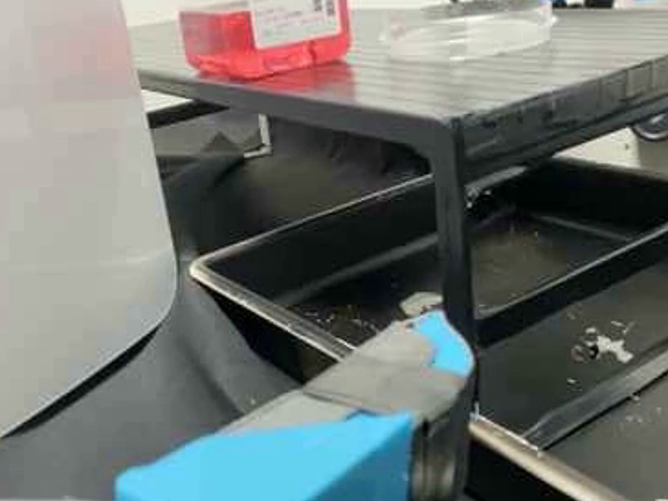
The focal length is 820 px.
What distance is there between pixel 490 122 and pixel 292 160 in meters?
0.563

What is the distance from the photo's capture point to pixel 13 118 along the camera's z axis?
403 mm

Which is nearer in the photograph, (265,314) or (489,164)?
(489,164)

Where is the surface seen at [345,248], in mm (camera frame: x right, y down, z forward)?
(8, -1, 551)

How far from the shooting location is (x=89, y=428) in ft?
1.342

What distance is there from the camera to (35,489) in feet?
1.213

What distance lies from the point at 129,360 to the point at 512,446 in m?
0.258

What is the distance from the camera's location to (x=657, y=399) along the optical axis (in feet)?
1.274

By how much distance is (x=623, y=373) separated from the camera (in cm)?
40.3

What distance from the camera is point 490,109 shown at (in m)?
0.296

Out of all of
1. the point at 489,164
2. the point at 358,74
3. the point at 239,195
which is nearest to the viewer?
the point at 489,164

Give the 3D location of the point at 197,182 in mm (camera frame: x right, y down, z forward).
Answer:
(-127, -63, 761)

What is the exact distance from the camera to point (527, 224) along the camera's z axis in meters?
0.608

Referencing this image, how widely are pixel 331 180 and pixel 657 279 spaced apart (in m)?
0.348

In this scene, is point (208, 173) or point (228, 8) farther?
point (208, 173)

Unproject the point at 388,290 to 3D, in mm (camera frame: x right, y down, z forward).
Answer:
(35, 26, 530)

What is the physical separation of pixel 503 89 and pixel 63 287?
25.5 cm

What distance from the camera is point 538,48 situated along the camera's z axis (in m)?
0.396

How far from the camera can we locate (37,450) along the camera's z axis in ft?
1.303

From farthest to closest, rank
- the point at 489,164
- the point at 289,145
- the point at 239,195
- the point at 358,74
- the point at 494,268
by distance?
the point at 289,145 → the point at 239,195 → the point at 494,268 → the point at 358,74 → the point at 489,164

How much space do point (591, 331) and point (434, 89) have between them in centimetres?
18.9

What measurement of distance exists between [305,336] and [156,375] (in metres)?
0.100

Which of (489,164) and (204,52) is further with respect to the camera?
(204,52)
